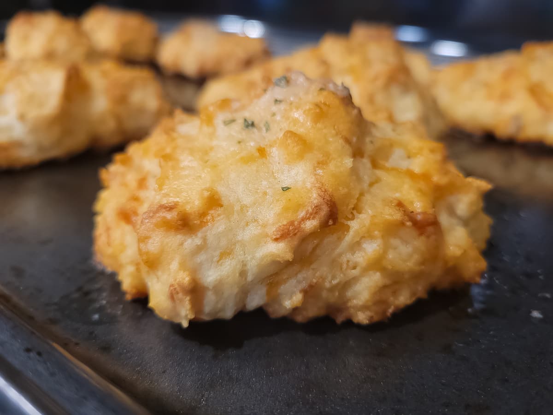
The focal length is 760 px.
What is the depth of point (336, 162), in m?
0.140
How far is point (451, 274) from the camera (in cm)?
15.1
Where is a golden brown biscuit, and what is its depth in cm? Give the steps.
Location: (288, 211)
Endpoints: (97, 208), (487, 216)
Apparent size = sqrt((487 - 97)**2 + (216 - 208)**2) = 390 px
Actual size ~ 7.2 cm
Depth = focal length * actual size / apparent size = 760 * 7.2 / 390 = 14.0 cm
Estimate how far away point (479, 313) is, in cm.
14.9
